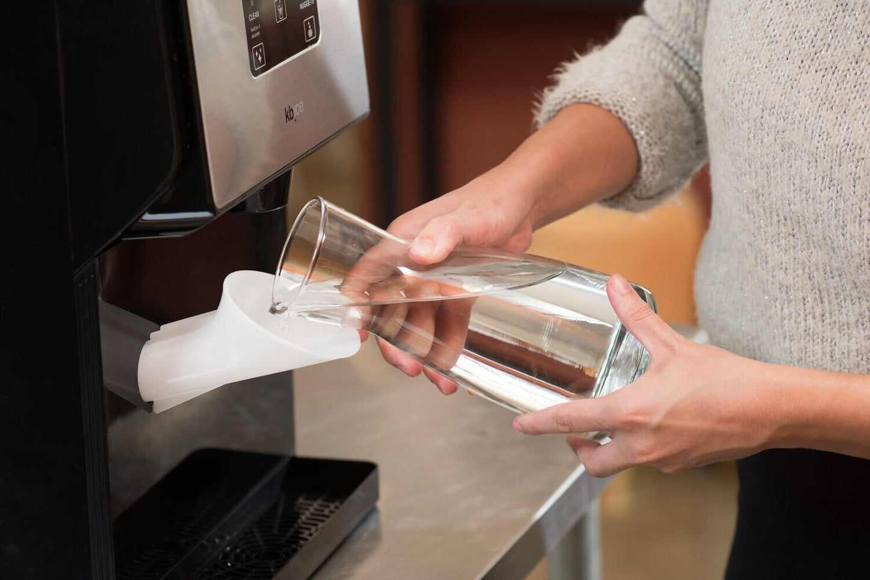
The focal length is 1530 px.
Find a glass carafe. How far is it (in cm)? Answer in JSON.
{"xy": [462, 310], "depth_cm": 103.0}
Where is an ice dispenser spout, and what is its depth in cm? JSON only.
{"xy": [234, 345], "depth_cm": 95.4}
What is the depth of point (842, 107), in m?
1.085
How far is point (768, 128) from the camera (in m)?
1.127
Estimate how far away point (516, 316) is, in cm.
103.1
